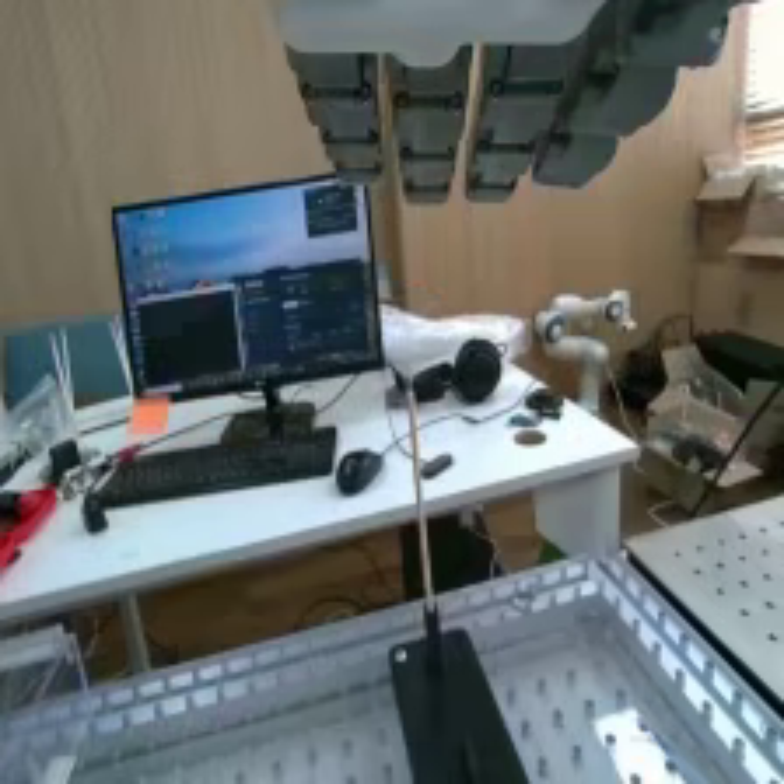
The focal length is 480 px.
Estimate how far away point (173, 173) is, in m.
2.393
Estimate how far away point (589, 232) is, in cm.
276.4
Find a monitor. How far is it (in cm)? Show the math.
Position in the image: (264, 288)
Opposite edges: (122, 307), (372, 271)
Size in the image = sqrt((372 - 122)^2 + (307 - 271)^2) = 253 px
Actual size: about 53.5 cm
Distance = focal length * actual size / size in the image = 480 * 53.5 / 253 = 101.5 cm
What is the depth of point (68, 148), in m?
2.289
